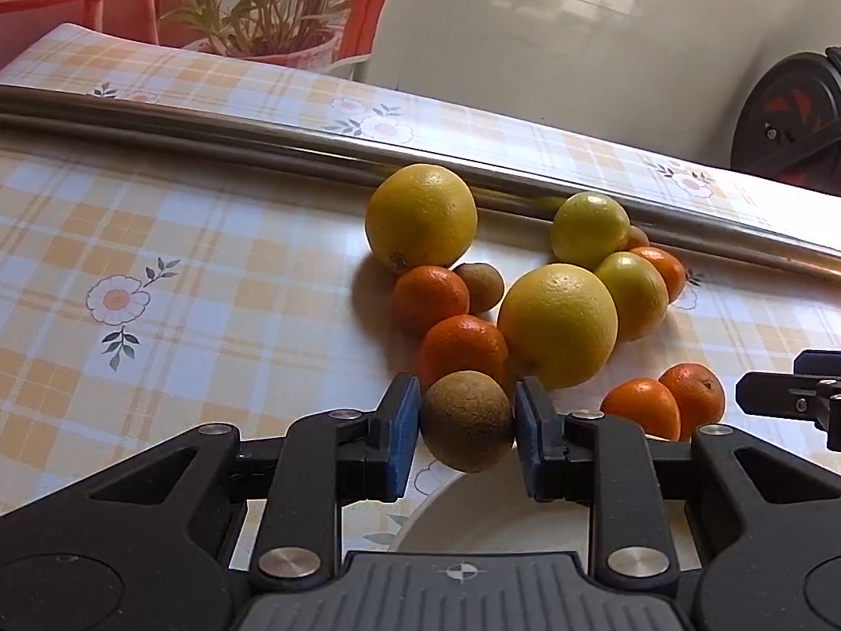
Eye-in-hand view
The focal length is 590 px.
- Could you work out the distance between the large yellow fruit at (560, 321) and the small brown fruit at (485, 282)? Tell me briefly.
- 53 mm or so.
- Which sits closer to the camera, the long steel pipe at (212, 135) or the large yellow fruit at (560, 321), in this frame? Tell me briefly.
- The large yellow fruit is nearer the lens.
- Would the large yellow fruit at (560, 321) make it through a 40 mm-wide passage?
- no
